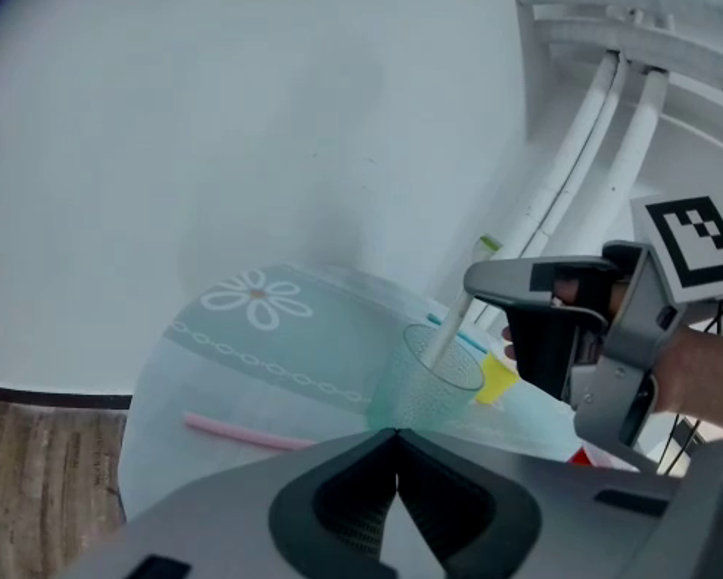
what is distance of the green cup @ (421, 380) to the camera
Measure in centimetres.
Close to 13.3 cm.
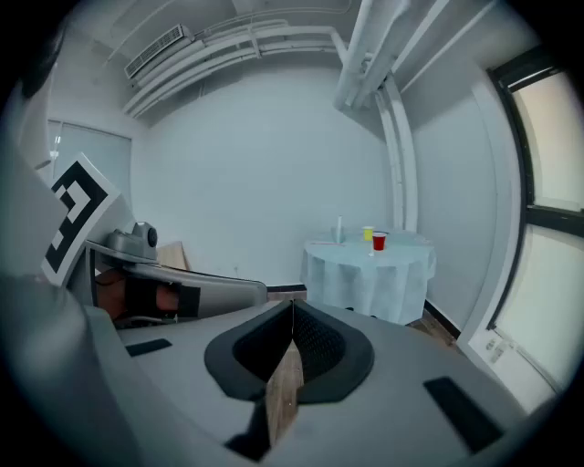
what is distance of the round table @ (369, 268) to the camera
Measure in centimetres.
Close to 48.5 cm.
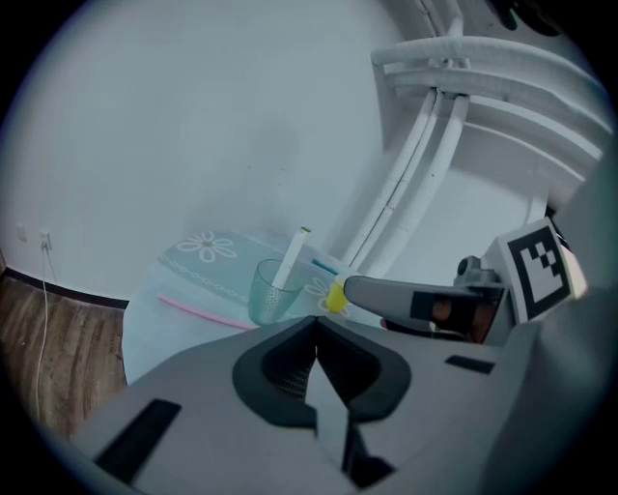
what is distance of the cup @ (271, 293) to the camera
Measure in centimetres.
Close to 18.2 cm.
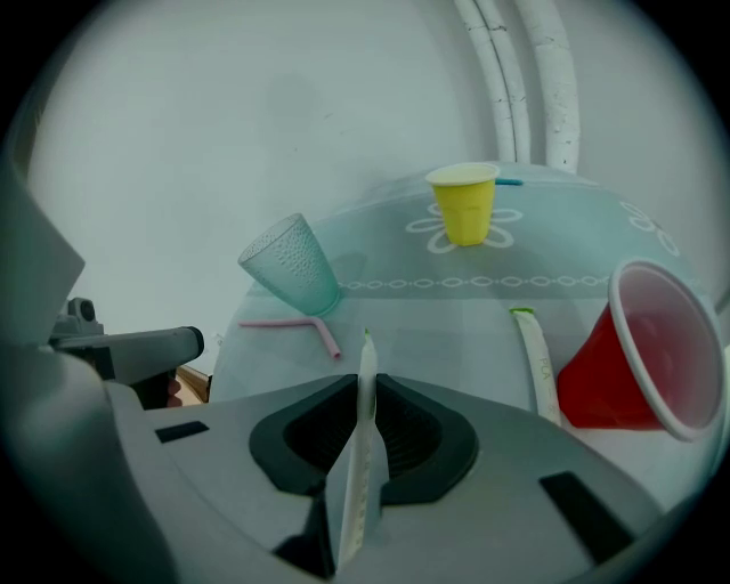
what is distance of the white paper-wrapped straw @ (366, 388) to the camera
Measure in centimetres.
Close to 9.8 cm.
